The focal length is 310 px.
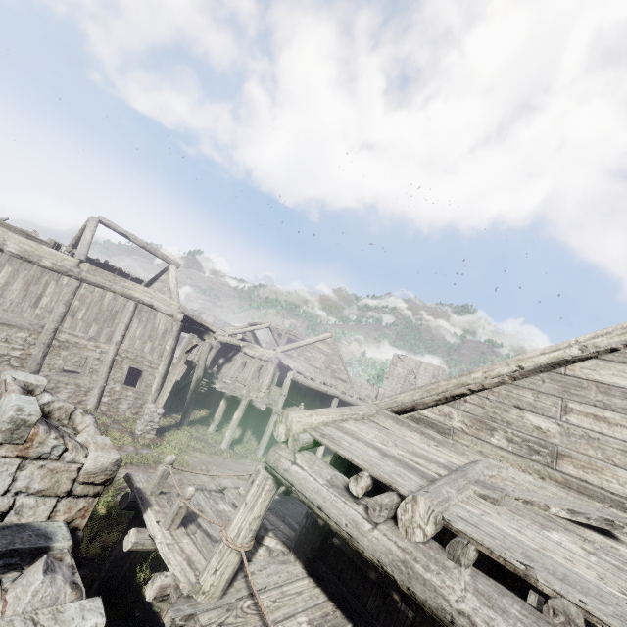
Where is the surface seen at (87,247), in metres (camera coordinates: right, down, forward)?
(-10.70, -3.13, 14.86)

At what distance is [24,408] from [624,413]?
7.59 metres

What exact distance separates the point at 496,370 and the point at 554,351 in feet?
2.91

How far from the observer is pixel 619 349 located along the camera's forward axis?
4570mm

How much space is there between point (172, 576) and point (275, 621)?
160 centimetres

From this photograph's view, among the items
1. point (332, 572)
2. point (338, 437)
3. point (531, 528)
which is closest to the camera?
point (531, 528)

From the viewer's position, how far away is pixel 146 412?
13953 millimetres

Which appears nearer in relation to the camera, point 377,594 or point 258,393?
point 377,594

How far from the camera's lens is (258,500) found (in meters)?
4.56

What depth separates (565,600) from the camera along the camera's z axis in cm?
249

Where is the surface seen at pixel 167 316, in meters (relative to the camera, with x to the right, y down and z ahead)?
(-7.48, 0.18, 16.02)

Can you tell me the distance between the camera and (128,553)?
19.1 ft

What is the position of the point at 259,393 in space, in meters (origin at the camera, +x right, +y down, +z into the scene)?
(-3.51, 5.15, 20.23)

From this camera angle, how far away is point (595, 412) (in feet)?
14.8

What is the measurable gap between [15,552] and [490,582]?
15.3 feet

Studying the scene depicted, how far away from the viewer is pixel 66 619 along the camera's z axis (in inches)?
108

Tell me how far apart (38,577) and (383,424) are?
487 cm

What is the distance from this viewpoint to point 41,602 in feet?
9.27

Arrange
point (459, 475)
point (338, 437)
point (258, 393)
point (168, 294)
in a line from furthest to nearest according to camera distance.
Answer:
point (258, 393) → point (168, 294) → point (338, 437) → point (459, 475)

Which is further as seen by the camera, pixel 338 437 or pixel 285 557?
pixel 285 557

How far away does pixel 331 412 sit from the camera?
5391 millimetres

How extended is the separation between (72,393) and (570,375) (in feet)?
55.3

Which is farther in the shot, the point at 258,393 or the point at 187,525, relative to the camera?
the point at 258,393
